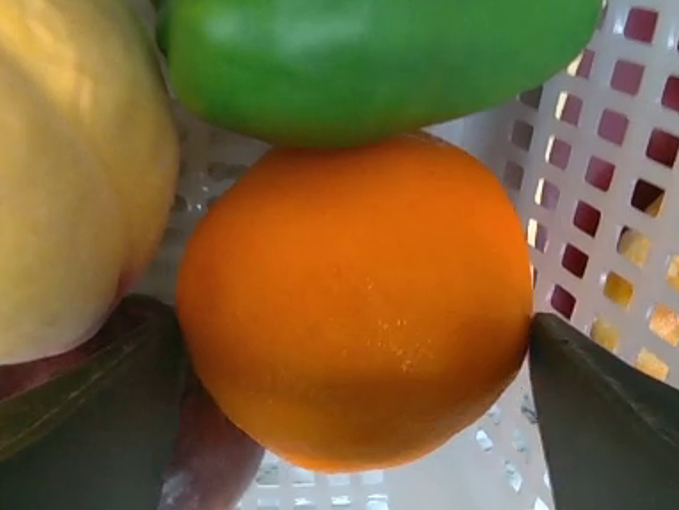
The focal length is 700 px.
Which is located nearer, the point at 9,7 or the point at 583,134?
the point at 9,7

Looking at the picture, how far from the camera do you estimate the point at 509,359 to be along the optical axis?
126 mm

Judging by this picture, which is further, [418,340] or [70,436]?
[418,340]

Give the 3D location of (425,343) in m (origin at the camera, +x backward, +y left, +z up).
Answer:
(-0.115, -0.014, -0.015)

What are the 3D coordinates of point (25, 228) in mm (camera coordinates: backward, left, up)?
(-107, 47, 4)

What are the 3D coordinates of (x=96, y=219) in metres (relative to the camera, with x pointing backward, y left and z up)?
(-0.118, 0.040, 0.006)

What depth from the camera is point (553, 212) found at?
160 mm

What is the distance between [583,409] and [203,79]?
79 mm

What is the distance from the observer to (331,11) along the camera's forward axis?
104 mm

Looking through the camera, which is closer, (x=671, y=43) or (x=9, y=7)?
(x=9, y=7)

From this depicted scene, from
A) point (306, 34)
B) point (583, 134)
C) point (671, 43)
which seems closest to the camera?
point (306, 34)

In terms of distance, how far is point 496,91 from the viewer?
0.128 m

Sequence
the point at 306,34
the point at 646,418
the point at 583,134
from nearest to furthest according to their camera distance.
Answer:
the point at 646,418 → the point at 306,34 → the point at 583,134

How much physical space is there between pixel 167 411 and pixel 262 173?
49 mm

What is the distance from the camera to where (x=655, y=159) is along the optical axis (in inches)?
5.27

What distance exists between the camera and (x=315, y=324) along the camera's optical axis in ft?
0.380

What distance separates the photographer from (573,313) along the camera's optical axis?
157 mm

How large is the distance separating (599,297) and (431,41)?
70 millimetres

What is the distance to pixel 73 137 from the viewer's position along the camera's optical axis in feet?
0.365

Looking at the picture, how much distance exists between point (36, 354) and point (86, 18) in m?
0.060

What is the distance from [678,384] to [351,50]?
0.088 m

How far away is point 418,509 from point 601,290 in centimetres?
9.0

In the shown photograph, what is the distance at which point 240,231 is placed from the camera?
0.125 metres
